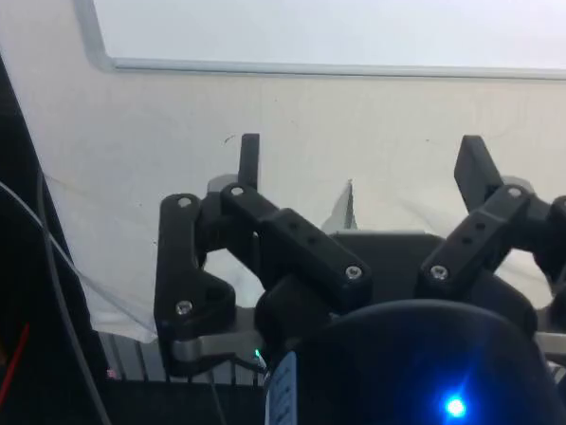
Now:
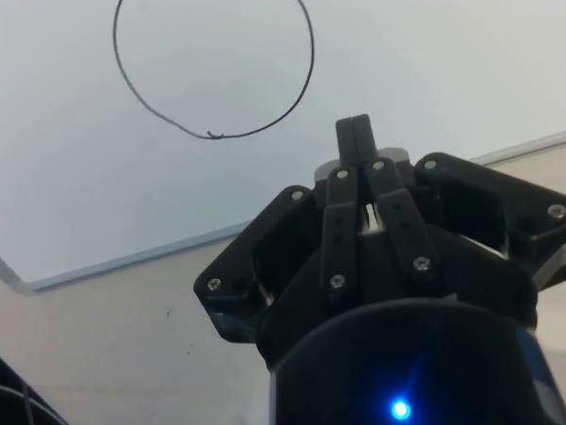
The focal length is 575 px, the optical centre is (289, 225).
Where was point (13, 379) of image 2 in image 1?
[27, 167]
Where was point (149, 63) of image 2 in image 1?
out of view
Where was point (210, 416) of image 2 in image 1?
[209, 262]
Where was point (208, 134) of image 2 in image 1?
out of view
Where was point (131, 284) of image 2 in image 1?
[210, 96]
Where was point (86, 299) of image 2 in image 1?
[157, 98]
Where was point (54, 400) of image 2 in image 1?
[61, 202]
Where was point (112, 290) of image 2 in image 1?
[188, 97]
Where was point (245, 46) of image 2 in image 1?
out of view
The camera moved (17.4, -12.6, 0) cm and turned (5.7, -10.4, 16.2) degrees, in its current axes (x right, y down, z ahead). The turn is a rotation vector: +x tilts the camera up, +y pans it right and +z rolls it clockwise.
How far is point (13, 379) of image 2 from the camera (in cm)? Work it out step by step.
In image 1: (27, 167)
Lens distortion: small
Corrected for the turn = (27, 167) rotated by (-5.7, 10.4, -16.2) degrees = (146, 282)
Shift in x = 146 - 13 = 133 px
Pixels from centre = 146 - 289 = -143 px
Depth = (focal length * move right - pixels from centre * move ahead) / shift = (575 * 17.4 - (-143) * 0) / 133 = (10005 - 0) / 133 = 10005 / 133 = 75.2 cm
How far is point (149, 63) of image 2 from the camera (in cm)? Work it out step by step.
In image 1: out of view, so can't triangulate
Depth by eye: about 45.7 cm
